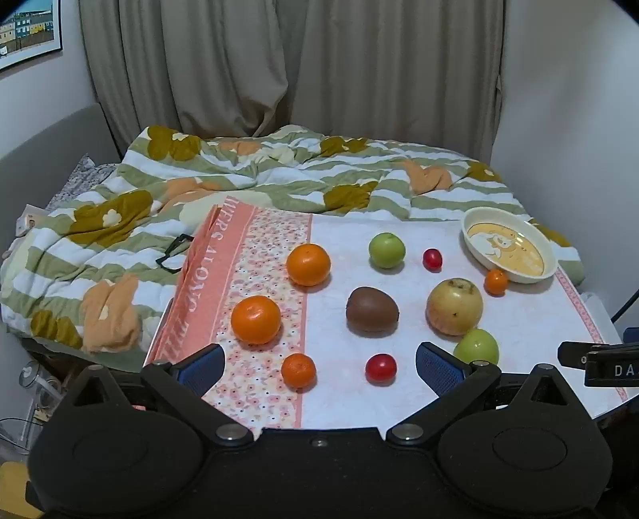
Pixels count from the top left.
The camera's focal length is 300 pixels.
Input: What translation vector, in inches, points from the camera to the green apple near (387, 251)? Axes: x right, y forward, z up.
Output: (3.7, 16.1, 1.5)
